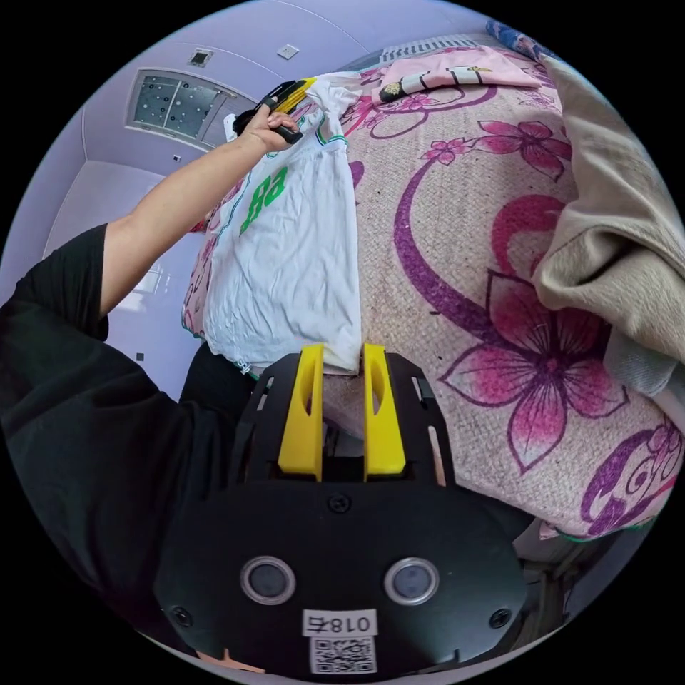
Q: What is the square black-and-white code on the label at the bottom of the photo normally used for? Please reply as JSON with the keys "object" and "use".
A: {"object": "QR code", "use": "being scanned by a camera to read stored information, such as an ID or a link"}
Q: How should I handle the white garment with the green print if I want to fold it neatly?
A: Lay it flat, smooth out the wrinkles, and grip it gently by its edges as you fold it over.
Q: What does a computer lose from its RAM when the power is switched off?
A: Any unsaved data held there
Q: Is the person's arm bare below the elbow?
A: Yes, the forearm is bare below a short black sleeve.
Q: the depth at the shirt seen at (285,271)? No need to be exact.
A: Roughly 25 centimeters
